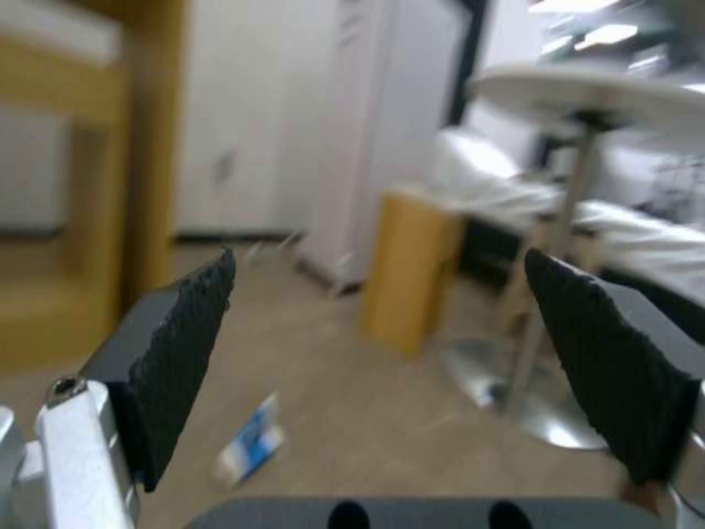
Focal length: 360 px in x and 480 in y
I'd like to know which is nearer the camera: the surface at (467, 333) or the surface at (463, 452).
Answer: the surface at (463, 452)
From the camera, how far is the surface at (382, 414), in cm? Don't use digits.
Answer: ninety-one centimetres
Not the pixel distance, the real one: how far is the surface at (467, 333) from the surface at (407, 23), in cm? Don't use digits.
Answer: one hundred one centimetres
